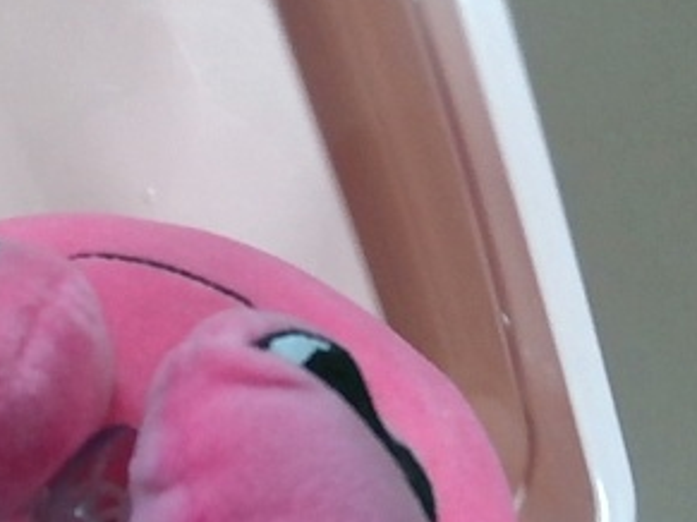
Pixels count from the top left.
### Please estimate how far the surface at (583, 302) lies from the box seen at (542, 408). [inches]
About 1.7 inches.

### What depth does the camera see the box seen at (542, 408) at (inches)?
About 11.7 inches.

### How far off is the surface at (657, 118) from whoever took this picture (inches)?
About 16.1 inches.

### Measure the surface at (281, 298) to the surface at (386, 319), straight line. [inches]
About 9.5 inches.

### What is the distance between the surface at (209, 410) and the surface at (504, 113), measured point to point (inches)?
About 6.6 inches.

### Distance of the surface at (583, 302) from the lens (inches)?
About 10.7 inches.

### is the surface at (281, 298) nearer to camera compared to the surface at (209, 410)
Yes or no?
No.

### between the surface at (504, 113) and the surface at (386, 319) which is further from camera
The surface at (386, 319).

